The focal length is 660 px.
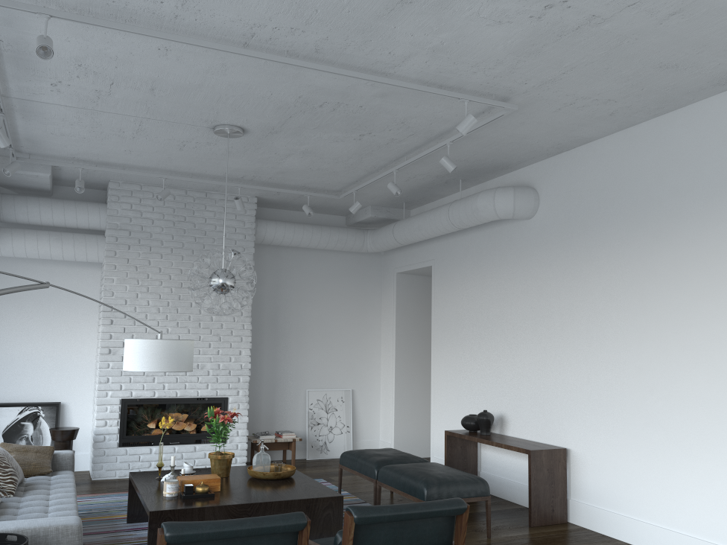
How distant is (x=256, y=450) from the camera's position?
7.85 metres

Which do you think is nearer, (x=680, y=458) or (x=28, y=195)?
(x=680, y=458)

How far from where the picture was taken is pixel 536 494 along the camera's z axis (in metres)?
5.44

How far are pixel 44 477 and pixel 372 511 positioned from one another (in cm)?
320

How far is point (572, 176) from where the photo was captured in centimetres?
584

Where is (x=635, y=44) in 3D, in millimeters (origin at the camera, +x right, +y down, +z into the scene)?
(1585, -1329, 3855)

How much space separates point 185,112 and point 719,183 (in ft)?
12.8

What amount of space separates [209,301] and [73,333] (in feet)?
10.5

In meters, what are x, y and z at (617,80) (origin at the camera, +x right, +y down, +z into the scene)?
(1.68, -1.27, 4.37)

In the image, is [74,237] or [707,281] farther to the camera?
[74,237]

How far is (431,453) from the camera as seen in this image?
25.3 feet

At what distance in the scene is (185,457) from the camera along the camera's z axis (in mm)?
7308

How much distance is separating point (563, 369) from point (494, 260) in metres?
1.49

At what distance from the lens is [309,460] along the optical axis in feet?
27.5

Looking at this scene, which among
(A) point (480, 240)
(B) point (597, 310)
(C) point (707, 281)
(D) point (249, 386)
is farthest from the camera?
(D) point (249, 386)

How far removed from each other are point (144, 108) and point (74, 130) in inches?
38.1

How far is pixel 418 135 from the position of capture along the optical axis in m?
5.58

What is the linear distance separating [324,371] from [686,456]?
4.96 meters

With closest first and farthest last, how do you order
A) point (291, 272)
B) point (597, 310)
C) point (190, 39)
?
point (190, 39) → point (597, 310) → point (291, 272)

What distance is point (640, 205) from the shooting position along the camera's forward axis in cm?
512

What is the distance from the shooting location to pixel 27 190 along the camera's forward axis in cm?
724

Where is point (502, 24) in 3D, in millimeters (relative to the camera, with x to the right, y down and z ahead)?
(766, -1366, 3655)

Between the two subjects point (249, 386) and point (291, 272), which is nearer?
point (249, 386)
